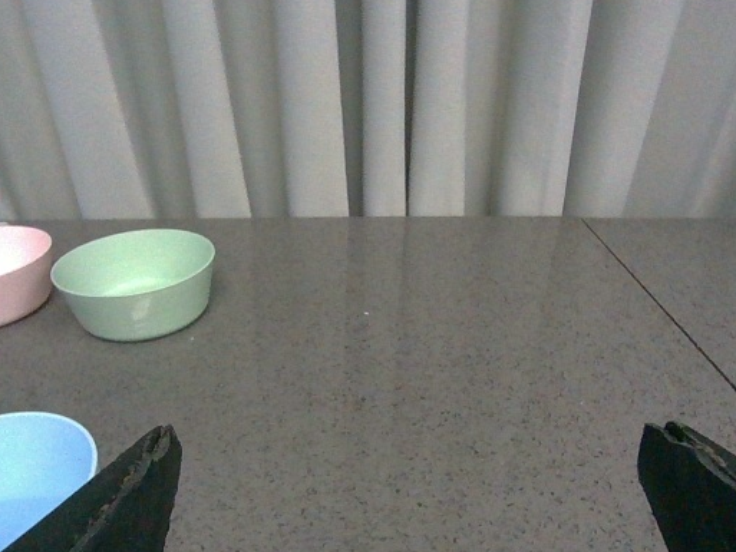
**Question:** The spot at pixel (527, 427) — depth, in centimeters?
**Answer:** Roughly 32.9 centimeters from the viewpoint.

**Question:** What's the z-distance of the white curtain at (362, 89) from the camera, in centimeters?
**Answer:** 59.7 centimeters, roughly.

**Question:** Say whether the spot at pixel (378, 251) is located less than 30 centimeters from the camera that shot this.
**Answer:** No.

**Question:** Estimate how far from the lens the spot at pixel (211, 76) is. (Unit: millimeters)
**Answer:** The spot at pixel (211, 76) sits about 564 millimeters away.

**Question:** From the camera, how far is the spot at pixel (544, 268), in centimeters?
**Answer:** Its depth is about 52.3 centimeters.

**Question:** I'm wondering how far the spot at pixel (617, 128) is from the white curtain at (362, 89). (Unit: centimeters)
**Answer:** ~26.7 centimeters

